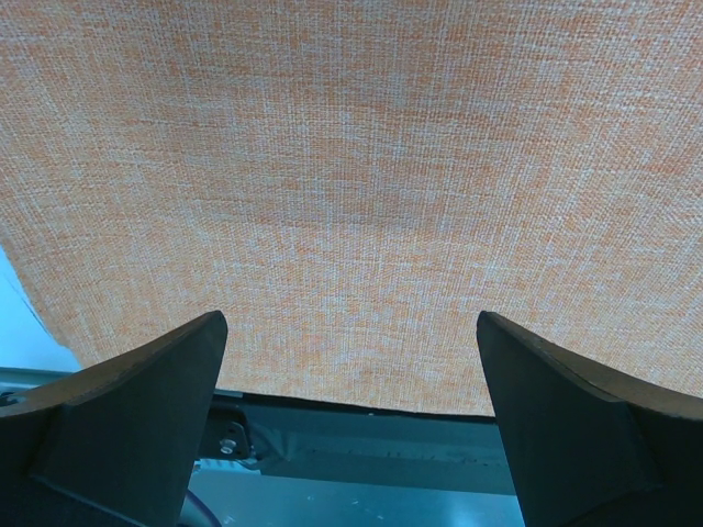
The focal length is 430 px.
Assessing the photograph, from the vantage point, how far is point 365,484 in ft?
1.364

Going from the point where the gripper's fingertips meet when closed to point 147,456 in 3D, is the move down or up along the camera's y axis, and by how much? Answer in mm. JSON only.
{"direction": "down", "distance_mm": 23}

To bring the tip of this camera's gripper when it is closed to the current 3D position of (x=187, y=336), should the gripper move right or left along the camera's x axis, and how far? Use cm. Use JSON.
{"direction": "left", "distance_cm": 4.2}

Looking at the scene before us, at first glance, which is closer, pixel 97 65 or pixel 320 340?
pixel 97 65

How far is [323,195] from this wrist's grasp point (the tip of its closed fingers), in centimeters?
6.2

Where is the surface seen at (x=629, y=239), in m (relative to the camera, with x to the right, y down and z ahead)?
(0.126, -0.014, 0.189)

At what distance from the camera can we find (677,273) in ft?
0.656

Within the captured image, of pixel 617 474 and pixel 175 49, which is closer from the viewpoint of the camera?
pixel 617 474

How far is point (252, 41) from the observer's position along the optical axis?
145 mm

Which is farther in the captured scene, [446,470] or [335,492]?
[335,492]

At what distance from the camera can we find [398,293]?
22.3cm

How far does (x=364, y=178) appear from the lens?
0.586 ft

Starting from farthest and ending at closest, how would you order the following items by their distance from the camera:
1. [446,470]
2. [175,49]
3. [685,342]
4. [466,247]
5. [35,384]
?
[446,470]
[35,384]
[685,342]
[466,247]
[175,49]

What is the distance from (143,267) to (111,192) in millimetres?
43

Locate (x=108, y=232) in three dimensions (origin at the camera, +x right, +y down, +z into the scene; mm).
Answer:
(-114, -19, 206)

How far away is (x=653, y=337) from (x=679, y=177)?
106mm

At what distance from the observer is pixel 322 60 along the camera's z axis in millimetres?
148

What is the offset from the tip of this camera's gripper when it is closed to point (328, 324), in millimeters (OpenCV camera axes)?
(-8, 12, 91)

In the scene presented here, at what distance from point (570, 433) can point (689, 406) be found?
23 millimetres

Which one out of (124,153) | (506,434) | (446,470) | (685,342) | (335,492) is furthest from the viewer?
(335,492)

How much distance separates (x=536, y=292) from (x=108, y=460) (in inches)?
7.71

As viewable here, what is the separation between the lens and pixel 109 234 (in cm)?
20.7

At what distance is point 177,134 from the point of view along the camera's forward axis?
171mm

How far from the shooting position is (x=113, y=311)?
0.241m

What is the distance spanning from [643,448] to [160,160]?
18.3cm

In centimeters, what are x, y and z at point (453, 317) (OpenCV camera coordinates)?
(5.7, 2.5, 23.2)

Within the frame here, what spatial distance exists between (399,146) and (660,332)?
180mm
